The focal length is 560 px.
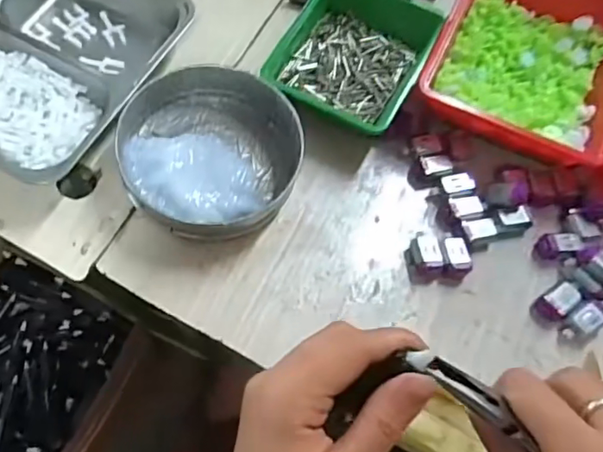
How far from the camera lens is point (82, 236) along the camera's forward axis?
1.333ft

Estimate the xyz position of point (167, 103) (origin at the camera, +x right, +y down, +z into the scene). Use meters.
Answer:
(-0.115, -0.106, 0.464)

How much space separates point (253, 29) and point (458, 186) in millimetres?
234

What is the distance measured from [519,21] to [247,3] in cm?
24.1

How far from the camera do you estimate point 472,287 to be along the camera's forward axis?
1.425 ft

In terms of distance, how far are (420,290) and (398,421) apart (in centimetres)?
19.5

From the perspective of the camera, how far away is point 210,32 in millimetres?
514

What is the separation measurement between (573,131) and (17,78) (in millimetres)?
444

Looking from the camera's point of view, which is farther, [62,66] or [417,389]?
[62,66]

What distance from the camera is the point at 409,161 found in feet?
1.567

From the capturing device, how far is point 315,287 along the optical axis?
417 mm

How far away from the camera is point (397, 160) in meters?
0.480

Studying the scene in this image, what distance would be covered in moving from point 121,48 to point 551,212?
1.265 ft

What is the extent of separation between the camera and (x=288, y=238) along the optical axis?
0.431 m

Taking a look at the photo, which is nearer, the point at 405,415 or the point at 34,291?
the point at 405,415

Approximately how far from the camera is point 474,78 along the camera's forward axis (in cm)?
48.4

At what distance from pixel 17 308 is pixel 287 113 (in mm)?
513

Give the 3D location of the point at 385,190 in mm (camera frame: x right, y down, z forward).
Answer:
(65, -30, 467)

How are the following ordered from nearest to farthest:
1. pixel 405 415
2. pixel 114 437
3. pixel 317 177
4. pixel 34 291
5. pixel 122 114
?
1. pixel 405 415
2. pixel 122 114
3. pixel 317 177
4. pixel 34 291
5. pixel 114 437

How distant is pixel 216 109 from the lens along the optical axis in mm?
464

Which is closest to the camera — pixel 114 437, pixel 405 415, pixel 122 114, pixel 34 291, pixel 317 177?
pixel 405 415

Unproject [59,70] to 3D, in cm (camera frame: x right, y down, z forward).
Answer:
(-20.1, -13.0, 43.0)

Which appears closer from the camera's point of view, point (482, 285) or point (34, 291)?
point (482, 285)
